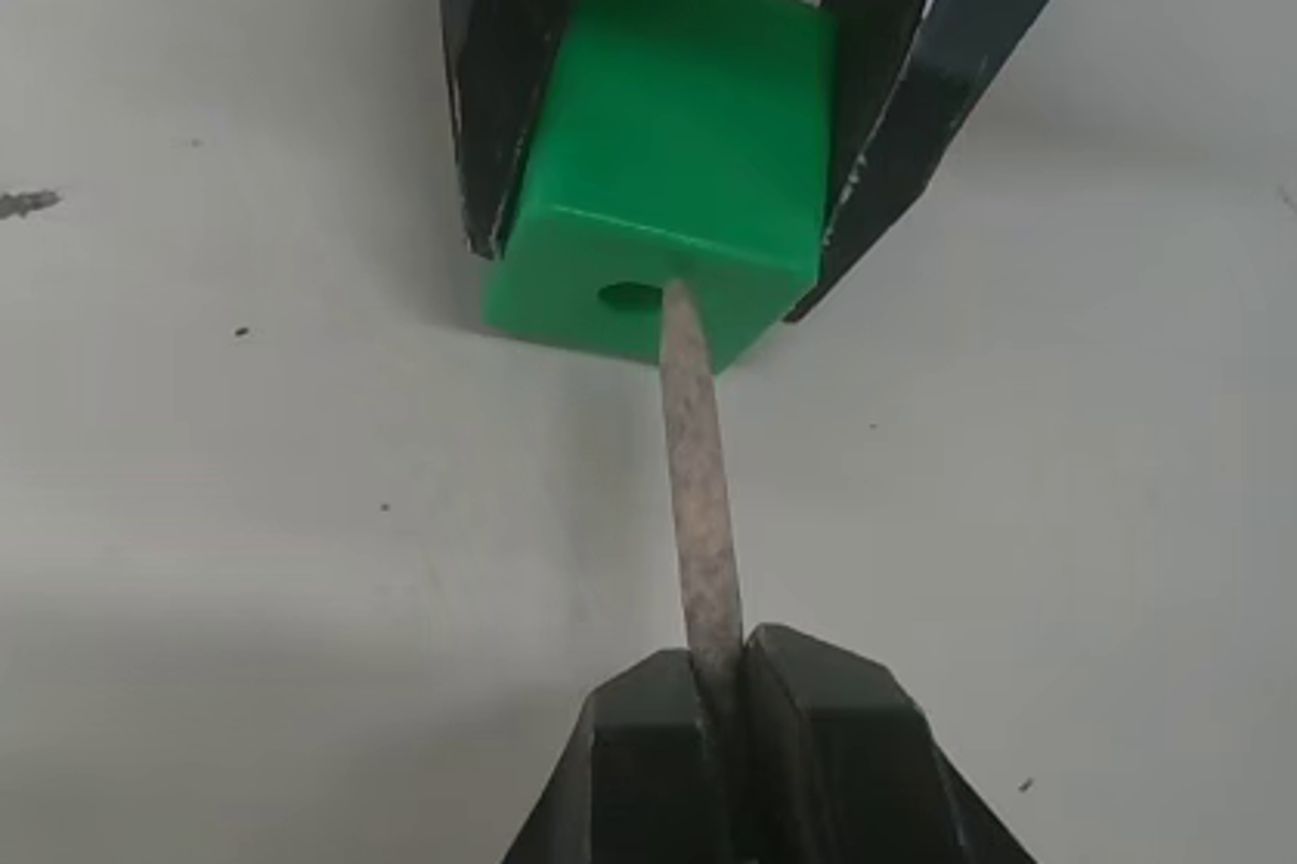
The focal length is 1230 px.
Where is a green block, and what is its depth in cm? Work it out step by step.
Location: (682, 140)
Edge pixels: (537, 132), (821, 217)
Size in the image = sqrt((821 - 537)^2 + (217 - 132)^2) = 296 px
True size: about 2.7 cm
Distance = focal length * true size / size in the image = 1230 * 2.7 / 296 = 11.2 cm
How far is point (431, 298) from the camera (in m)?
0.128
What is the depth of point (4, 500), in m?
0.114
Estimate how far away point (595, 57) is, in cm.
10.7
